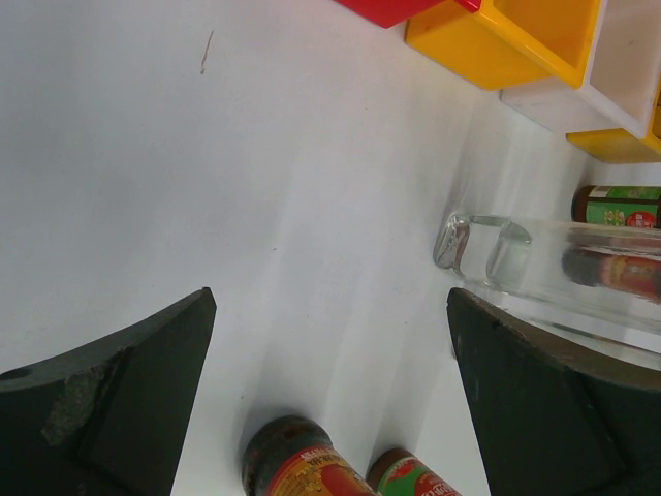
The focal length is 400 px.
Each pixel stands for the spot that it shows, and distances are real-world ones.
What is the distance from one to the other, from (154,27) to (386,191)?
184 mm

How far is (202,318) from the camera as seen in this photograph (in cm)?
13.9

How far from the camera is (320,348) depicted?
0.300 metres

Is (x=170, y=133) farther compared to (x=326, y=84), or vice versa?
(x=326, y=84)

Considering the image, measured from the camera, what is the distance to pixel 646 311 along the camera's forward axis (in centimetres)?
23.7

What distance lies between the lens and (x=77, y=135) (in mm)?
202

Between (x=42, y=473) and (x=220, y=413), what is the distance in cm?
21.2

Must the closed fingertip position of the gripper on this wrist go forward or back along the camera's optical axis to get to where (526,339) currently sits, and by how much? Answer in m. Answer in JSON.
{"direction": "back", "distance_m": 0.055}

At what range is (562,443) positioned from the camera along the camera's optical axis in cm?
7.5

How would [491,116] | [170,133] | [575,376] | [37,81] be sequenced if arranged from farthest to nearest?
1. [491,116]
2. [170,133]
3. [37,81]
4. [575,376]

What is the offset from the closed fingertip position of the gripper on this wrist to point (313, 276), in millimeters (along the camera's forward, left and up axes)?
(138, 13, 0)

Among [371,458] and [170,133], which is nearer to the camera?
[170,133]

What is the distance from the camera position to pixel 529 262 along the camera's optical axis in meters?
0.296

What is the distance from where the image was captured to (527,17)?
313mm

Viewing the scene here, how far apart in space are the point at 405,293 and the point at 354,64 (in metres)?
0.182

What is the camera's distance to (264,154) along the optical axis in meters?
0.256

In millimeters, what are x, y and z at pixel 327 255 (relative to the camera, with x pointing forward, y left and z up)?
(292, 4, -3)

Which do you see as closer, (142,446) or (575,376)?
(575,376)

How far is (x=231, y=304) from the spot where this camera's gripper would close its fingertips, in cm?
12.7

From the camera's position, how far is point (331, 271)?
0.295 metres

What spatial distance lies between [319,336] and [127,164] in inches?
6.70

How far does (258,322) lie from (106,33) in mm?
184

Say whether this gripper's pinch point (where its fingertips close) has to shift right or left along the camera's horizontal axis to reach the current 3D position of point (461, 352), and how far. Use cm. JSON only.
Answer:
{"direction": "right", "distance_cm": 4.4}

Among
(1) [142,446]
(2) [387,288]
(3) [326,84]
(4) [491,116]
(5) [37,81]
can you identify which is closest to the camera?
(1) [142,446]

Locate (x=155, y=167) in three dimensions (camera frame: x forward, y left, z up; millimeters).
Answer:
(223, 99, 46)

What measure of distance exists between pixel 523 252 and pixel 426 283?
0.084 m

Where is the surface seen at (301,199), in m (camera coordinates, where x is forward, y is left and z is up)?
(0.274, 0.022, 0.035)
